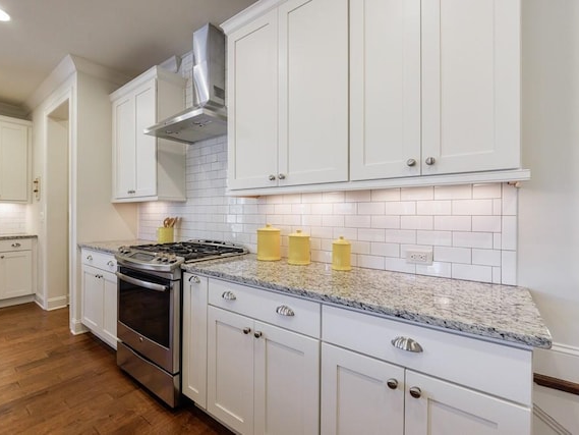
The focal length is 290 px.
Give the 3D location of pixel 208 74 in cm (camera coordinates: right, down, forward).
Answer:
(-65, -113, 228)

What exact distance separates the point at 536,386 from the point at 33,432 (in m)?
2.58

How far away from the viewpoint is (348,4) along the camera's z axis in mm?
1465

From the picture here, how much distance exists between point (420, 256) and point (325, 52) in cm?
119

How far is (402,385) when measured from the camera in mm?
1017

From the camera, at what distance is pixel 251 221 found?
2338 millimetres

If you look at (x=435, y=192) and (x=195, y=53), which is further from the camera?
(x=195, y=53)

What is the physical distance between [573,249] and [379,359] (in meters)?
0.92

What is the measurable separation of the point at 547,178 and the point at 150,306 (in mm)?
2266

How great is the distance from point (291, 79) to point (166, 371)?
1.96 meters

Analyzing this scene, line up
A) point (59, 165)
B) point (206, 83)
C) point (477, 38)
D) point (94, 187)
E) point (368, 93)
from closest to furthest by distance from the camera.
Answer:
point (477, 38) → point (368, 93) → point (206, 83) → point (94, 187) → point (59, 165)

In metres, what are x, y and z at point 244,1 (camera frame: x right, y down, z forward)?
(-0.34, -1.61, 2.15)

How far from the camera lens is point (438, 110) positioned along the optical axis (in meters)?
1.24

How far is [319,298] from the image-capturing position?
1.21m

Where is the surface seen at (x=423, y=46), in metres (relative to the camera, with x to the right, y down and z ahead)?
(0.57, -0.73, 1.26)

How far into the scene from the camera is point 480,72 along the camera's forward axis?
1155 millimetres

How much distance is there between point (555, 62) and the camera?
4.10 ft

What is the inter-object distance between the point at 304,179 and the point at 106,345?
2.58 meters

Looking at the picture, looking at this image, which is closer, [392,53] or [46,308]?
[392,53]

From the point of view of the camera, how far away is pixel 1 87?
11.7 feet

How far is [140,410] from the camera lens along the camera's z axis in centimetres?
183

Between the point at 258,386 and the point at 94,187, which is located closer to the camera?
the point at 258,386

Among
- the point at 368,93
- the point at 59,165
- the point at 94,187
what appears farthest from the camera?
the point at 59,165
